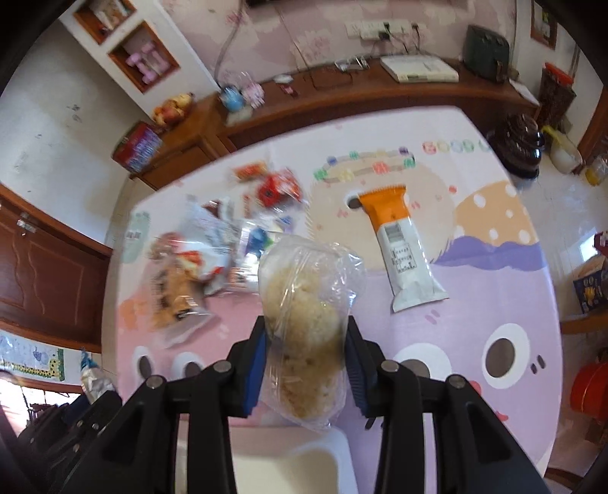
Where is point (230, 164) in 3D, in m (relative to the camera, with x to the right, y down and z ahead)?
(-0.121, -0.157, 0.340)

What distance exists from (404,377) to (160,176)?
1261mm

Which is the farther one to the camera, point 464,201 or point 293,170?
point 293,170

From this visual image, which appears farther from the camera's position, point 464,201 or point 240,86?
point 240,86

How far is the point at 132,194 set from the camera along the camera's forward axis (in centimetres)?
173.1

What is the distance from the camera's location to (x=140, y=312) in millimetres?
305

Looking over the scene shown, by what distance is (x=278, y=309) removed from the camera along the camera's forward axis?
11.7 cm

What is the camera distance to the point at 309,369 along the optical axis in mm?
106

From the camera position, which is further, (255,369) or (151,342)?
(151,342)

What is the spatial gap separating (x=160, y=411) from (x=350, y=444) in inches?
7.92

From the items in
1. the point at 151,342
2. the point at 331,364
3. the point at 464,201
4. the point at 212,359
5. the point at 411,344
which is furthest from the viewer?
the point at 151,342

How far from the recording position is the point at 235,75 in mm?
937

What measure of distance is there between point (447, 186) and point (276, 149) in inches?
9.55

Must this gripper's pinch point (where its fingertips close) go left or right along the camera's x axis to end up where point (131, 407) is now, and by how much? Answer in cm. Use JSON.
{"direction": "left", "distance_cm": 5.6}

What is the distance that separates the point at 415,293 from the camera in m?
0.189

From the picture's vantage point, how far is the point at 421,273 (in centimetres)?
19.1

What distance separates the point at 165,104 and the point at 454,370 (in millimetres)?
1367

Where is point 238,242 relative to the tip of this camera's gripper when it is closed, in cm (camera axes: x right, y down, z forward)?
(-6.7, -5.6, 9.7)

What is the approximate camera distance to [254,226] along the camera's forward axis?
230mm

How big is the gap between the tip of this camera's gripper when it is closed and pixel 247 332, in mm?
136

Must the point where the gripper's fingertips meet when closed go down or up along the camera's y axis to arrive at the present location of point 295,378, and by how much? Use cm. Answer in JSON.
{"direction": "down", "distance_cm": 2.3}

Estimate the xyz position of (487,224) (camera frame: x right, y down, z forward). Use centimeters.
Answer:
(20.5, -4.1, 19.9)

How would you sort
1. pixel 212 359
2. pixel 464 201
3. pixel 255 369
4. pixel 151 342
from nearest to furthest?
pixel 255 369
pixel 464 201
pixel 212 359
pixel 151 342

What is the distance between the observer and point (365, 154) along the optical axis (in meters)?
0.273

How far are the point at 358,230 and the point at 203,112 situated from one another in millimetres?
1046

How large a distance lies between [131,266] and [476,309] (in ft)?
1.718

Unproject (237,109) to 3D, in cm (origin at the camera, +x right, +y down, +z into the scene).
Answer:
(-33.0, -74.7, 93.1)
